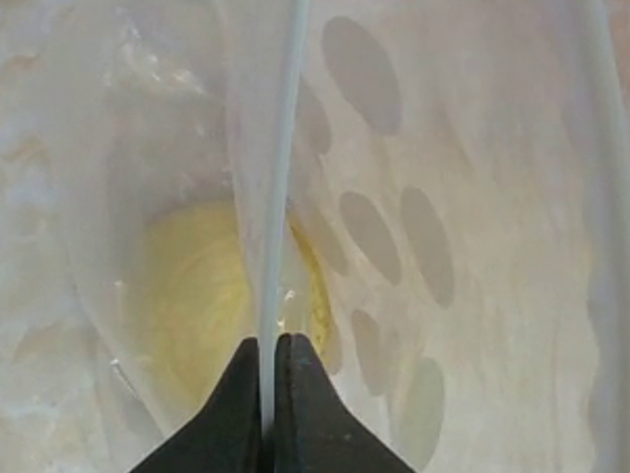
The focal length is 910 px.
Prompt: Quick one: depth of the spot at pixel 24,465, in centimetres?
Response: 32.8 centimetres

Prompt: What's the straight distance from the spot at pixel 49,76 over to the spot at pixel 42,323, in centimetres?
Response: 9.1 centimetres

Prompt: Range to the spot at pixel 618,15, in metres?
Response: 0.406 metres

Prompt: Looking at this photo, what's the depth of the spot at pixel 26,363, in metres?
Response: 0.328 metres

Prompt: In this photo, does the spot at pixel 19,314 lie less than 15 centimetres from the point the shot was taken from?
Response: no

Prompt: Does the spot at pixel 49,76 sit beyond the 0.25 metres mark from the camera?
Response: yes

